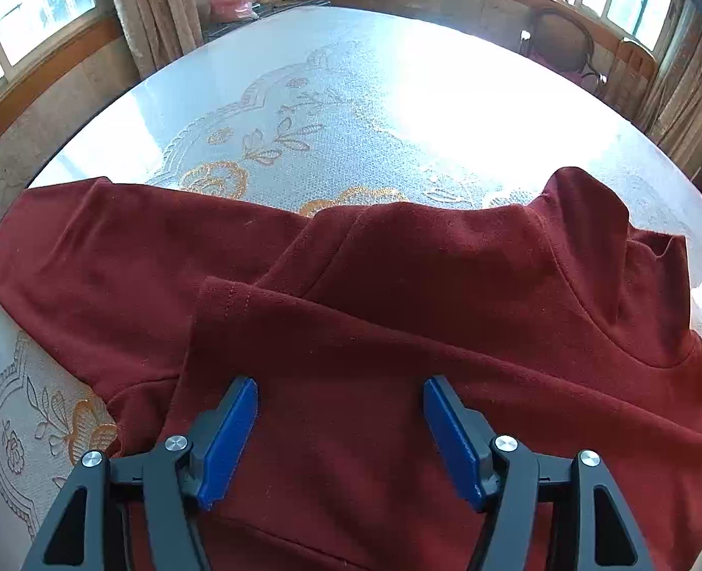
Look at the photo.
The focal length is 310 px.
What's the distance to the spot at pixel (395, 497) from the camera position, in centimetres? 9.6 cm
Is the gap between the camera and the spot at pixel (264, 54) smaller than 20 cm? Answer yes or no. no
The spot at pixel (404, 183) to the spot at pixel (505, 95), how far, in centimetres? 21.3 cm
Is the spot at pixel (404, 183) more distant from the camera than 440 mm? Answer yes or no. no
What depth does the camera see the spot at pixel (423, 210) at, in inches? 4.9 in
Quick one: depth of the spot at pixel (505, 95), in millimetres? 266 mm
